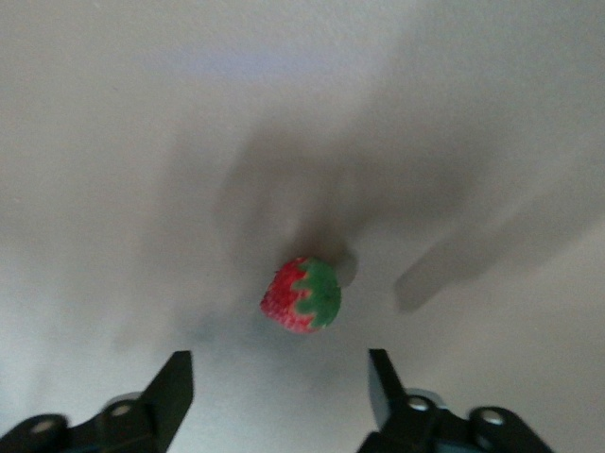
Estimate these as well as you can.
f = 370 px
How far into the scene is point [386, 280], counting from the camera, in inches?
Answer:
6 in
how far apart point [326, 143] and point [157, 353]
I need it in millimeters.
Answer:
148 mm
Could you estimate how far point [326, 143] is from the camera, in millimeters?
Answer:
138 mm
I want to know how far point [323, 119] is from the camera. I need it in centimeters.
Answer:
13 cm
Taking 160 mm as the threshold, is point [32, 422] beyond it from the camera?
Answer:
No
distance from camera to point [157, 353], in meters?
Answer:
0.20 m
